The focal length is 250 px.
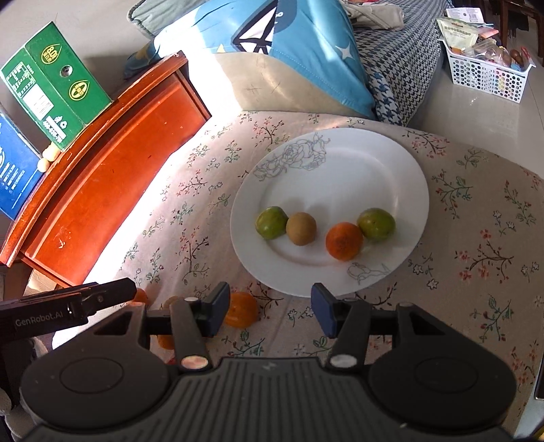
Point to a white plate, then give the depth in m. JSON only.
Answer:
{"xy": [340, 177], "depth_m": 0.261}

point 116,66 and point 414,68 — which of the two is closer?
point 414,68

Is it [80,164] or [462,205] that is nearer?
[462,205]

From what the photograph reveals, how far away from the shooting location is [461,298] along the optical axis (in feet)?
0.504

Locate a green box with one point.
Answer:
[50,85]

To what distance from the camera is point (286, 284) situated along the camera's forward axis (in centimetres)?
21.2

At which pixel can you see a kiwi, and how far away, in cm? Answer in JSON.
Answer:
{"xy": [301, 228], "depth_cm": 22.1}

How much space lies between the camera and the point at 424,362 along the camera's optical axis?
0.050 meters

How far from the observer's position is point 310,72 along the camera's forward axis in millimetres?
275

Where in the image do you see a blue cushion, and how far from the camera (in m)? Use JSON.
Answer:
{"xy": [289, 44], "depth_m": 0.255}

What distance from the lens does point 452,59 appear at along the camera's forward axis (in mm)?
644

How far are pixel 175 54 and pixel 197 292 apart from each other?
0.411 meters

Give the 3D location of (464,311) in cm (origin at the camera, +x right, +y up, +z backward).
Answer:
(15.5, -6.5, -14.8)

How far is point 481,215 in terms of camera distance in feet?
0.575

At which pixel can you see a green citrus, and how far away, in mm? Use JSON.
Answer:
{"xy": [271, 223], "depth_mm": 235}

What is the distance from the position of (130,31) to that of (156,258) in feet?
2.459

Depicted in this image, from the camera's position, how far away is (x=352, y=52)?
0.813ft

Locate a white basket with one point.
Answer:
(486, 75)

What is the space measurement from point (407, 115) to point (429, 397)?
59.5 cm

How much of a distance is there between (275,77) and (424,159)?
0.234m

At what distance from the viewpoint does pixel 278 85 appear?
1.093ft

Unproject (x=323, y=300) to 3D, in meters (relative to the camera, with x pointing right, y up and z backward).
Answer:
(0.023, -0.031, -0.104)

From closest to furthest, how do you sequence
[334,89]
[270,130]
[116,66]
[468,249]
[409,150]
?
[468,249], [409,150], [334,89], [270,130], [116,66]
